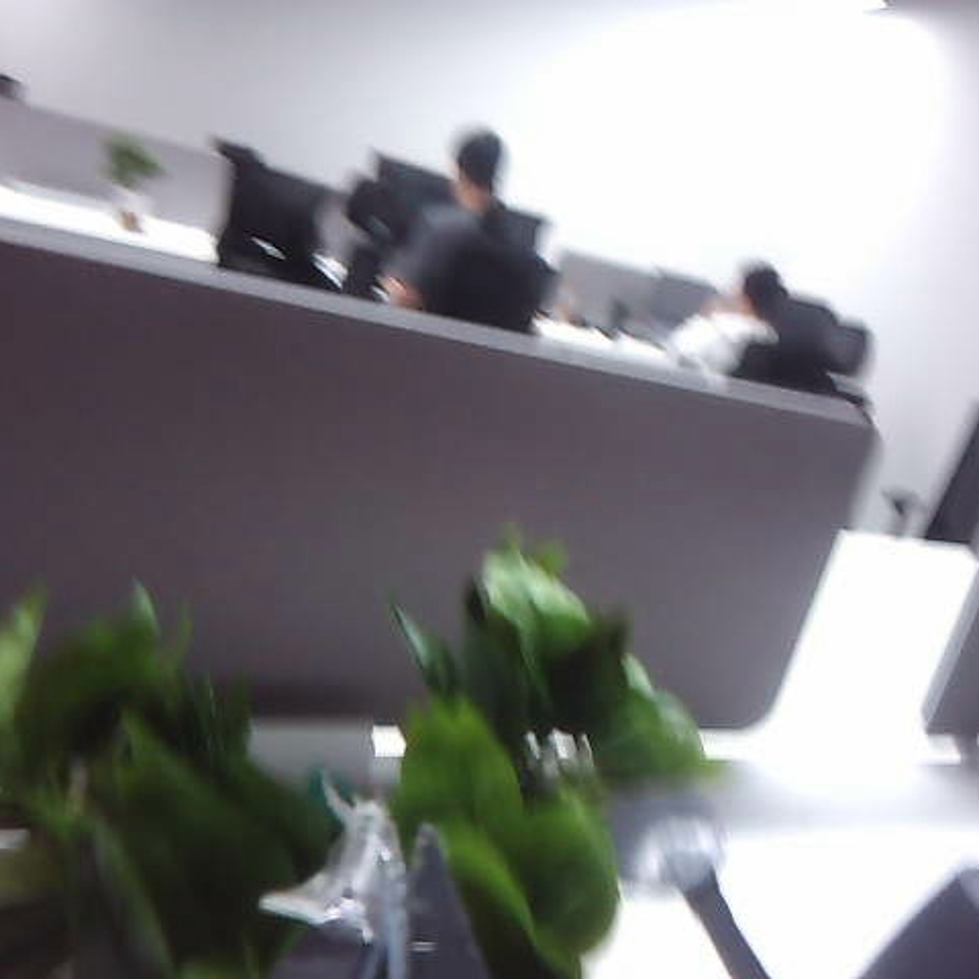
Quick check: fingertips to the plant at pixel (227,796), along the approach axis, how far, in cm? About 15.5 cm
How far left or right should I steer the arm to line up with the plant at pixel (227,796), in cm? Left by 7.9 cm
